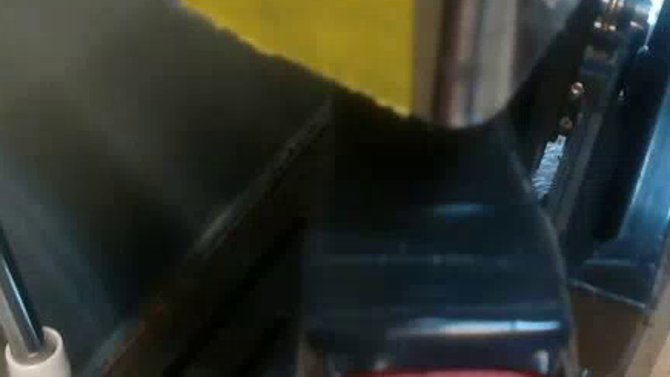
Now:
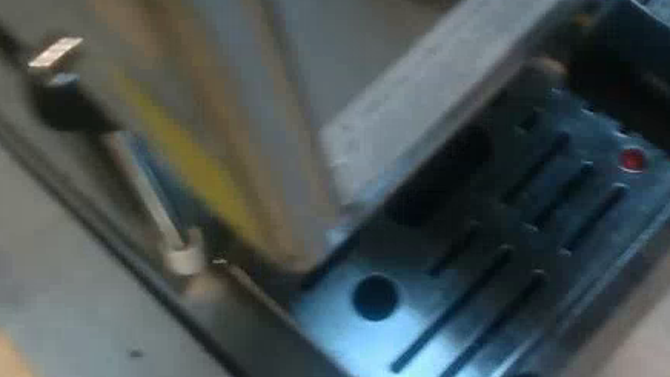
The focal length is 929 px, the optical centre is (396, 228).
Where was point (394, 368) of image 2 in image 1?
out of view
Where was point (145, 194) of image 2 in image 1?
out of view
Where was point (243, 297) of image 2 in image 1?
out of view
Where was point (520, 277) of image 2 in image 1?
hidden
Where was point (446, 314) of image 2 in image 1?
out of view
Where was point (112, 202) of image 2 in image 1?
out of view
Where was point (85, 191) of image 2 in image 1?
out of view
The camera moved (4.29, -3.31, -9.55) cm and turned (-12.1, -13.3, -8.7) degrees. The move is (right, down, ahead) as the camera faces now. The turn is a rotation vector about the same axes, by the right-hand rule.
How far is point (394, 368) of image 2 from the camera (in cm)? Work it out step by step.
Match in image 1: out of view, so can't triangulate
Estimated depth ~ 33.7 cm
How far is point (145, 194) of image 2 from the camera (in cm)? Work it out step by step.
Match in image 1: out of view, so can't triangulate
Estimated depth ~ 30.2 cm
